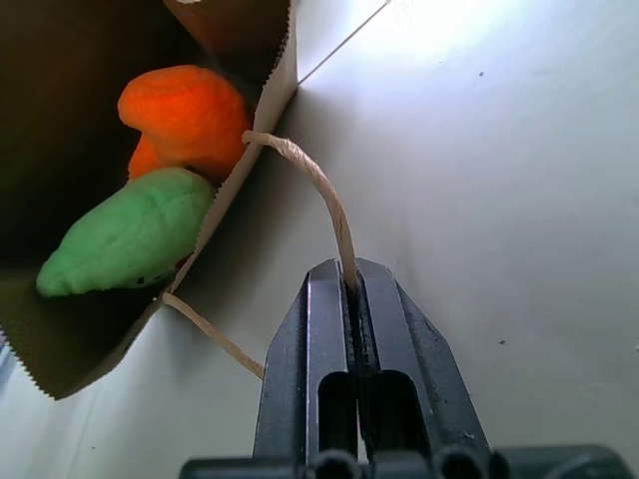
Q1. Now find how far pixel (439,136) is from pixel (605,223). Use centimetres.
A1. They're about 6.5 centimetres apart.

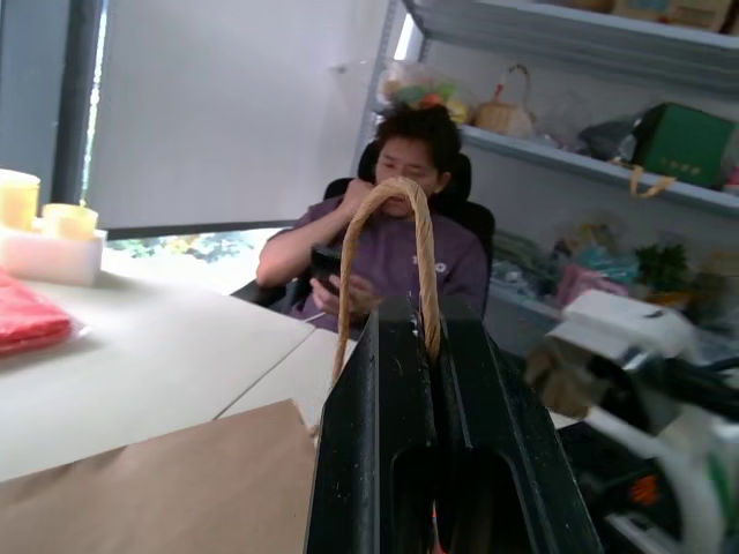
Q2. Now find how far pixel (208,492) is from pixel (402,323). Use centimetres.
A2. They're about 29.1 centimetres apart.

